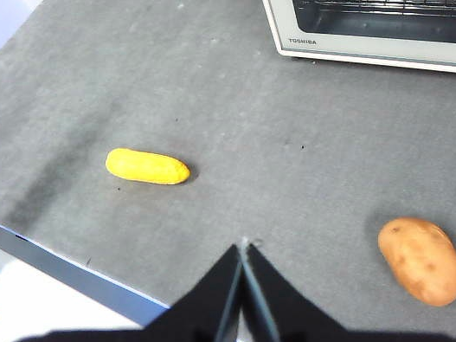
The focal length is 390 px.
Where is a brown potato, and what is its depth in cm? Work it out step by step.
Pixel: (423, 259)
Opposite edges: (394, 276), (452, 243)
Span in pixels = sqrt((452 - 394)^2 + (276 - 243)^2) = 67 px
Physical span ≈ 6.1 cm
Depth = focal length * physical span / span in pixels = 390 * 6.1 / 67 = 35.5 cm
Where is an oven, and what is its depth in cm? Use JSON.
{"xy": [384, 14], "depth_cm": 51.9}
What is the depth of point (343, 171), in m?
0.49
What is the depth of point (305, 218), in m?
0.47
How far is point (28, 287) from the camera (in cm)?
53.8
